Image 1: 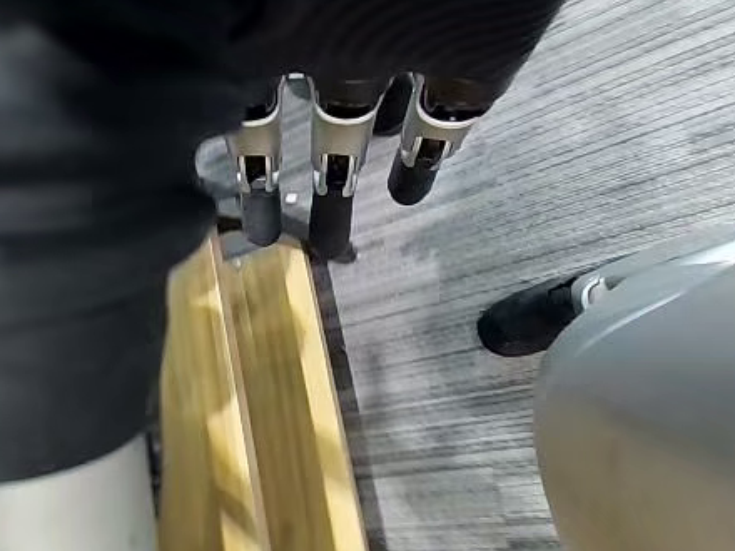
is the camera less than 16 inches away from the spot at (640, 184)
no
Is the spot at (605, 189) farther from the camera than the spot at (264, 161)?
yes
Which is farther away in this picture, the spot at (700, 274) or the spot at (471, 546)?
spot at (471, 546)
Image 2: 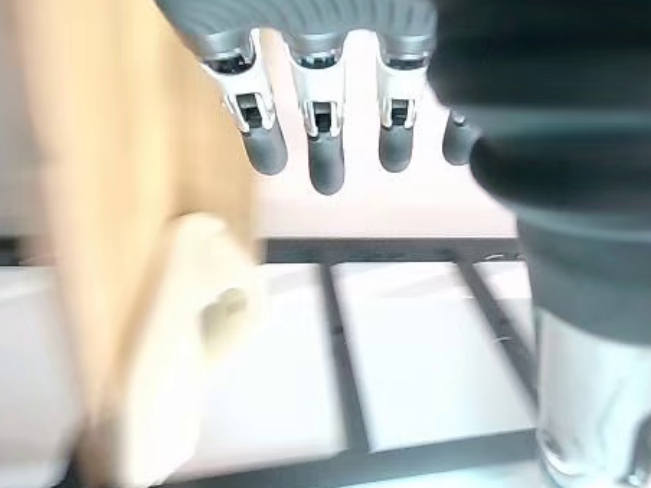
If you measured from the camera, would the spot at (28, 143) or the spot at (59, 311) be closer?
spot at (28, 143)
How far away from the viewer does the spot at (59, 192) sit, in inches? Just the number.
6.3
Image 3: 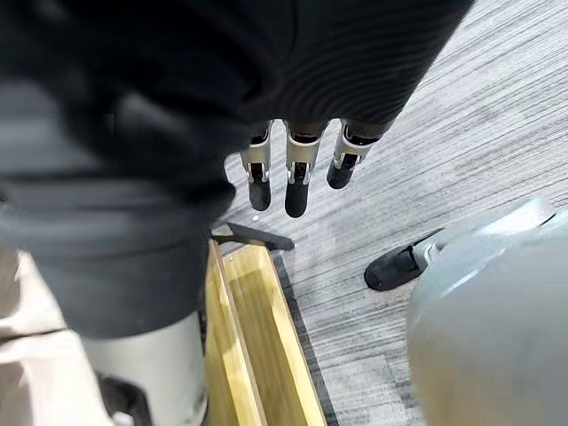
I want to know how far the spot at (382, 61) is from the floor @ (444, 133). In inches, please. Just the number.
21.3
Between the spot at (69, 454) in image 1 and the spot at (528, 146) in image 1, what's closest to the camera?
spot at (69, 454) in image 1
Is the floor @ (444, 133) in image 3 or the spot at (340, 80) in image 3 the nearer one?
spot at (340, 80) in image 3
